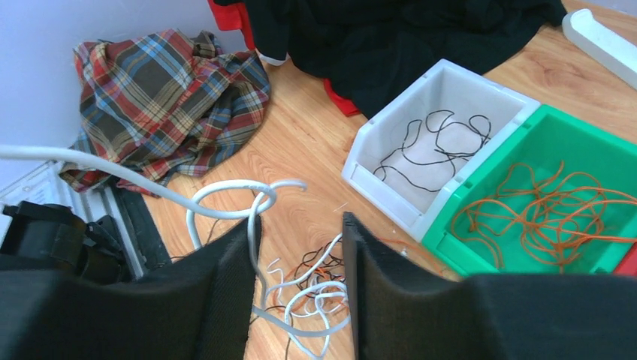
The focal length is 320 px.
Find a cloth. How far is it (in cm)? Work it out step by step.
Location: (176, 97)
Endpoints: (80, 105), (264, 109)
Span in pixels = √((264 - 80)² + (109 - 105)²) = 184 px
True span ≈ 26.4 cm
Distance = focal length · true span / span in pixels = 320 · 26.4 / 184 = 45.9 cm
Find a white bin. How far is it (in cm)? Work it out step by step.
Location: (452, 89)
Endpoints: (373, 203), (484, 78)
Span in pixels = √((484 - 373)² + (203 - 78)²) = 167 px
True span ≈ 18.5 cm
Distance = focal length · true span / span in pixels = 320 · 18.5 / 167 = 35.4 cm
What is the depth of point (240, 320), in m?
0.10
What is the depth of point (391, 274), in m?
0.08
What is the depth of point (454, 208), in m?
0.29
